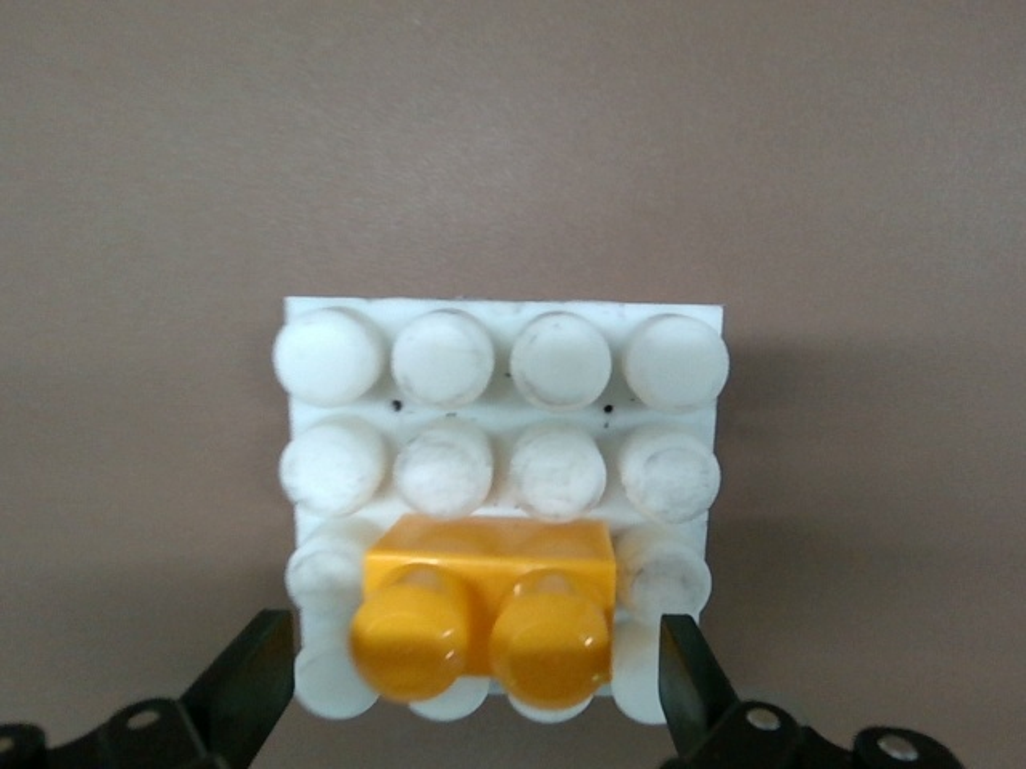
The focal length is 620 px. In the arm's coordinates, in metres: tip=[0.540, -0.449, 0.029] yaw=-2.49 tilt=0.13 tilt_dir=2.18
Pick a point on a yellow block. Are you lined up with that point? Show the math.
Yellow block: pixel (507, 599)
Where the gripper would land: (479, 626)
Error right in the picture ~ 0.008 m
Error up in the picture ~ 0.017 m
Picture right, in the arm's axes = (cos(yaw), sin(yaw)) = (cos(-2.49), sin(-2.49)) = (-0.795, -0.606)
Picture up, in the arm's axes = (-sin(yaw), cos(yaw)) = (0.606, -0.795)
Move = error right * picture right + error up * picture up = 0.008 * (-0.795, -0.606) + 0.017 * (0.606, -0.795) = (0.004, -0.018) m
Target = tip + move = (0.540, -0.449) + (0.004, -0.018) = (0.544, -0.467) m
Length of the move = sqrt(0.004**2 + (-0.018)**2) = 0.018 m
Lined up (within 0.02 m)? 0.018 < 0.02, so yes
